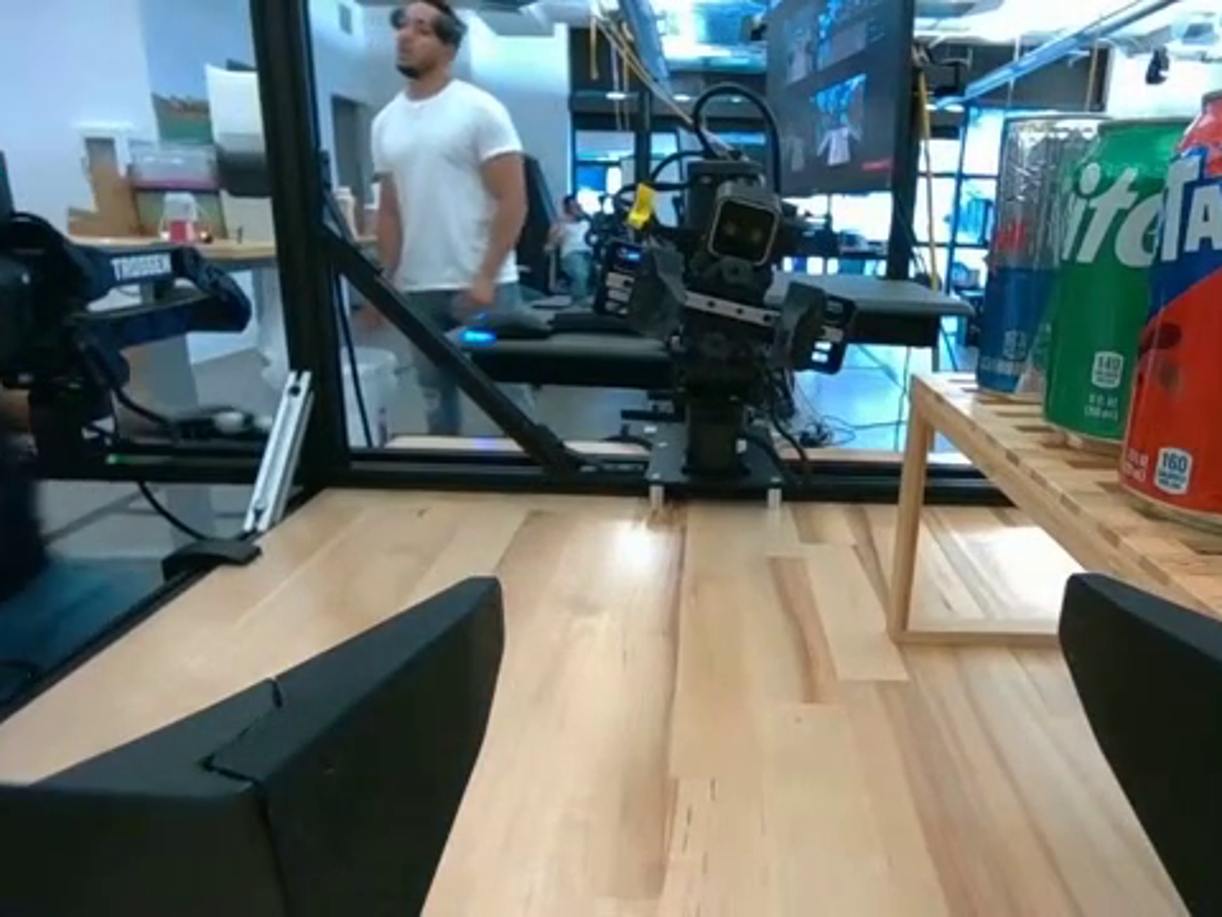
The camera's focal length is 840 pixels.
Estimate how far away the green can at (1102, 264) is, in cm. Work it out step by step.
Physical size ≈ 11.5 cm
Endpoints: (1068, 431), (1133, 121)
Size in the image = √((1133 - 1068)² + (431 - 121)²) = 317 px
Distance from the camera = focal length × physical size / size in the image = 840 × 11.5 / 317 = 30.5 cm
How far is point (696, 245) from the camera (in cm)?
61.8
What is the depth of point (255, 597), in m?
0.550
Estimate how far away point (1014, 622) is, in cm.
54.1
